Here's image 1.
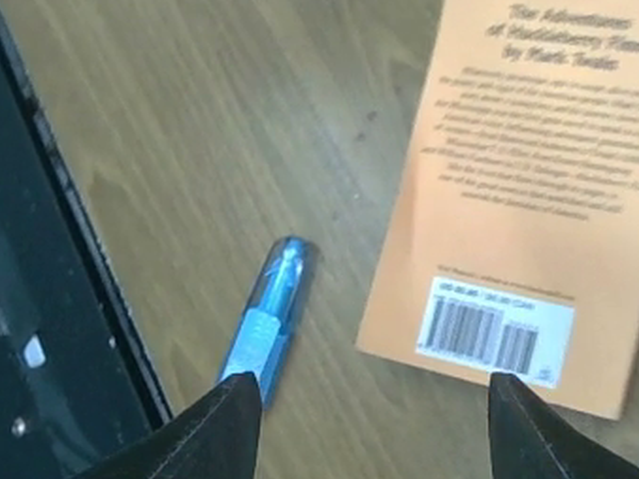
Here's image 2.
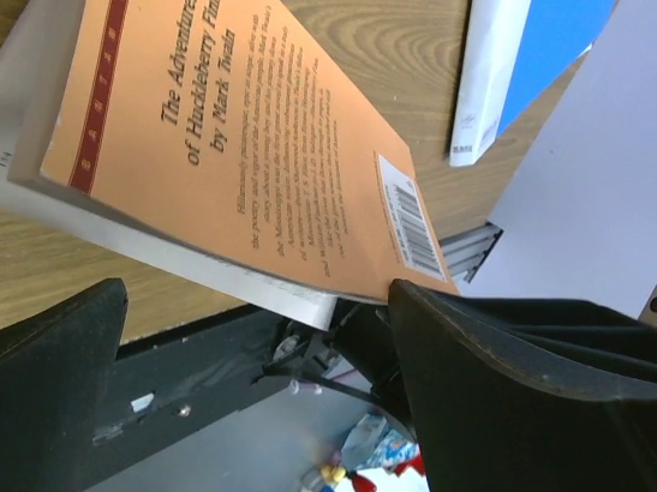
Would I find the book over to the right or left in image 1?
Right
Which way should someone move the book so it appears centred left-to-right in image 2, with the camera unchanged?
Right
